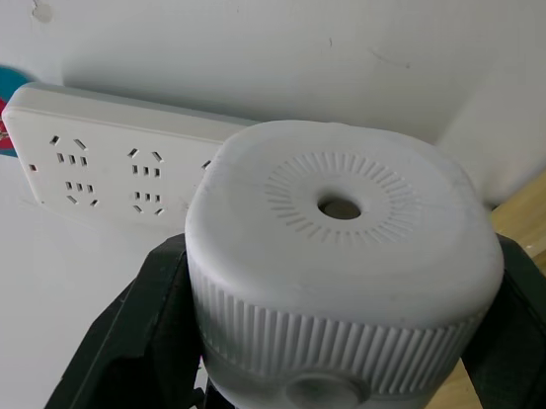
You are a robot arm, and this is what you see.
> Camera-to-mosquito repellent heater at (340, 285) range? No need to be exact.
Approx. 6 cm.
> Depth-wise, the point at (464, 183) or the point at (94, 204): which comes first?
The point at (464, 183).
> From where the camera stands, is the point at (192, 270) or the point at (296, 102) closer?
The point at (192, 270).
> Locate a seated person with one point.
Seated person not visible.
